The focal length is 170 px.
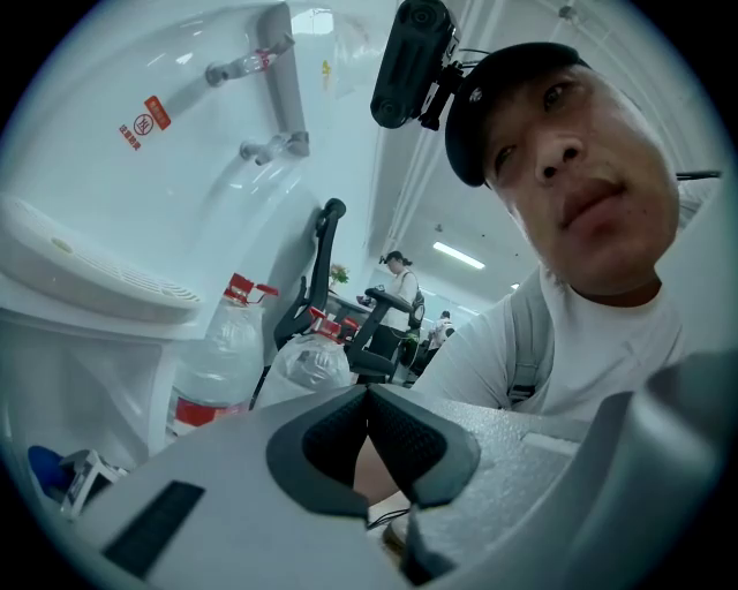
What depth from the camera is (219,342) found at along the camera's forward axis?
0.915 ft

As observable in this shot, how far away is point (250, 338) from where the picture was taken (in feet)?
1.131

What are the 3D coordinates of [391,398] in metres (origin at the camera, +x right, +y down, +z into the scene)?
(0.012, 0.056, 0.088)

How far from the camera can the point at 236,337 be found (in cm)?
31.4

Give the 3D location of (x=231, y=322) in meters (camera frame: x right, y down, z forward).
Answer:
(-0.292, 0.053, 0.311)

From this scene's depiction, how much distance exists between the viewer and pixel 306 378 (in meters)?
0.441

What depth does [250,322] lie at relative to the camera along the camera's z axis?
356 millimetres

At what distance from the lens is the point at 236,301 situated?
34.2cm

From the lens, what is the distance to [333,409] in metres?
0.076

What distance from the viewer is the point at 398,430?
3.02 inches

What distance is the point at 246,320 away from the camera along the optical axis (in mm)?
345

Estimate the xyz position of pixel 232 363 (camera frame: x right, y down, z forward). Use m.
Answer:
(-0.287, 0.141, 0.298)
